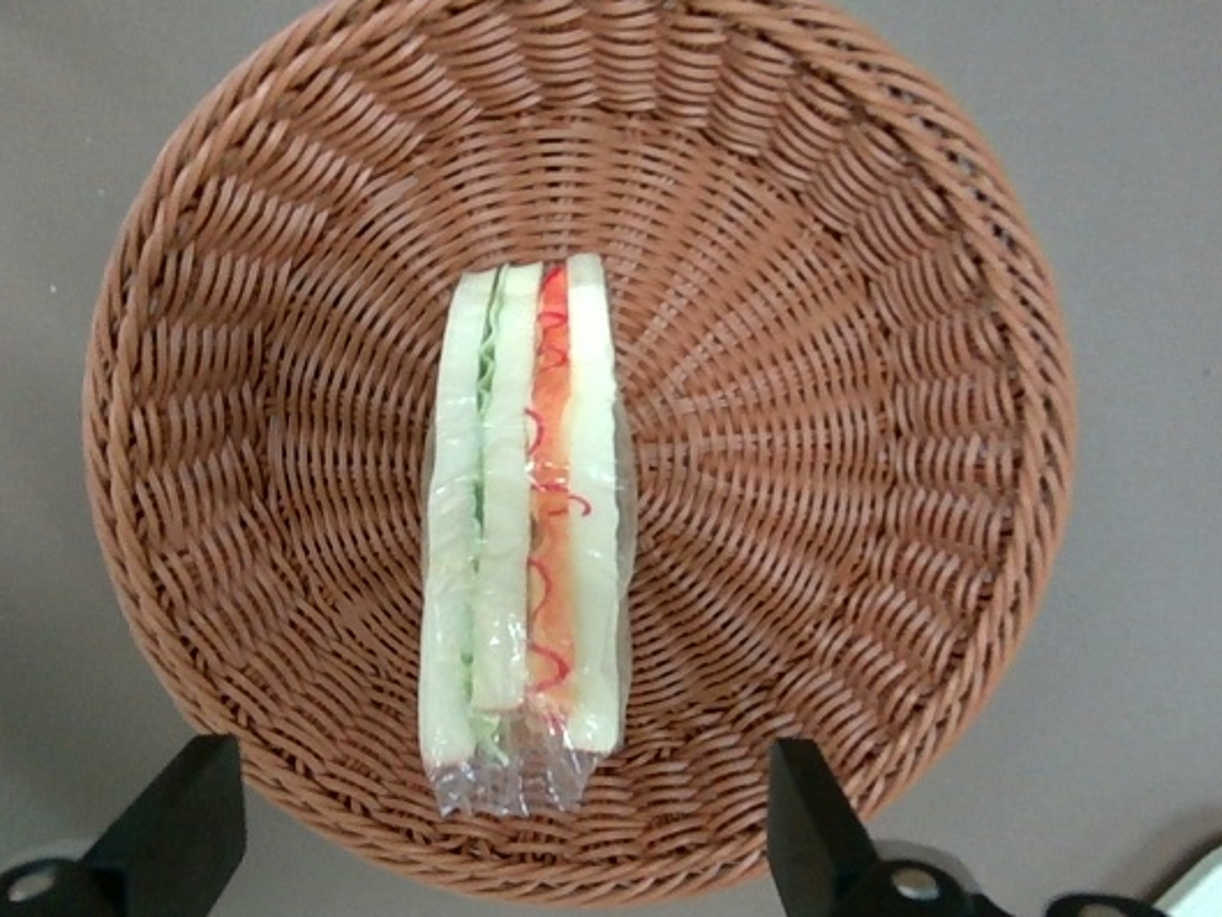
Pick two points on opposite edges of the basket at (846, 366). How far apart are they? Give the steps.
True span ~ 29.0 cm
Opposite edges: (140, 639), (1016, 201)
Span in pixels = sqrt((1016 - 140)**2 + (639 - 201)**2) = 979 px
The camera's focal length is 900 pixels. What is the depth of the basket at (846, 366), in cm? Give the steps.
Distance = focal length * true span / span in pixels = 900 * 29.0 / 979 = 26.7 cm
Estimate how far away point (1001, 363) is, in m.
0.26
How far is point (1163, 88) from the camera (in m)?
0.29
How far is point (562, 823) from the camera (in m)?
0.31
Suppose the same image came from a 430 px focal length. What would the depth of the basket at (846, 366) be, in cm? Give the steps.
Distance = focal length * true span / span in pixels = 430 * 29.0 / 979 = 12.7 cm
